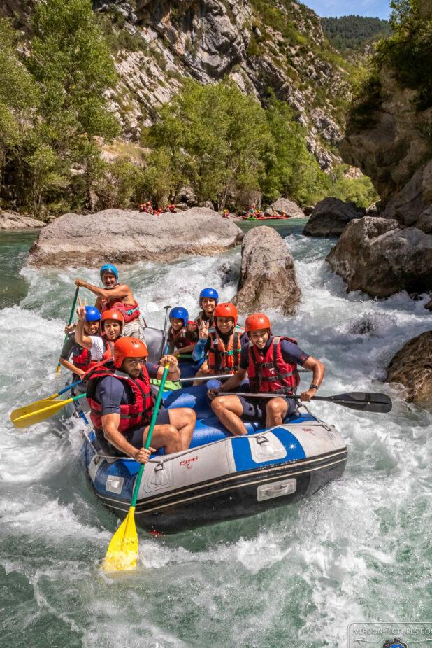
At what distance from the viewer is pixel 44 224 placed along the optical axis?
66.0 feet

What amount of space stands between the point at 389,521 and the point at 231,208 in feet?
100

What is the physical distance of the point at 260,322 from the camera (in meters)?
4.09

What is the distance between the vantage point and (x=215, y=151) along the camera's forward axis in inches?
1068

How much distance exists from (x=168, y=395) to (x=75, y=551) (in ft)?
5.52

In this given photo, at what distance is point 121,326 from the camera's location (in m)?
4.65

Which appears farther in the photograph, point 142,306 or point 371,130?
point 371,130

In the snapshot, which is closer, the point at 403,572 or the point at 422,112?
the point at 403,572

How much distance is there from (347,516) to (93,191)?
21.6 meters

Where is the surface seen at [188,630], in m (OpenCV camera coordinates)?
(-0.17, 1.87, 2.89)

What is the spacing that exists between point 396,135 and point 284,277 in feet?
37.2

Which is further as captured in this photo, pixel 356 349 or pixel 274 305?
pixel 274 305

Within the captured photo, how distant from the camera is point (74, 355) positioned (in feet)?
18.7

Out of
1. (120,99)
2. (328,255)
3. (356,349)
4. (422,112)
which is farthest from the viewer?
(120,99)

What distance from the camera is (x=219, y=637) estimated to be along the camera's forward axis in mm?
2855

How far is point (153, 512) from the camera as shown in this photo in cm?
350

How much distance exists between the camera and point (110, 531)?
3760 mm

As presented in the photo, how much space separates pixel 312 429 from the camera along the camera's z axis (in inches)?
153

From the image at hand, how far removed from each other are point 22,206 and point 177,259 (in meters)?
12.4

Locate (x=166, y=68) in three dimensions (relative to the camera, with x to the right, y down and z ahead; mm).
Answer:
(-5172, -26386, 48000)

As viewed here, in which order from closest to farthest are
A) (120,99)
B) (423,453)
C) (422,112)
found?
(423,453) < (422,112) < (120,99)

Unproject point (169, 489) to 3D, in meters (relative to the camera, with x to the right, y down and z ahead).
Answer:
(-0.34, 1.21, 3.45)

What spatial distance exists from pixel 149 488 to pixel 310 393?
154cm
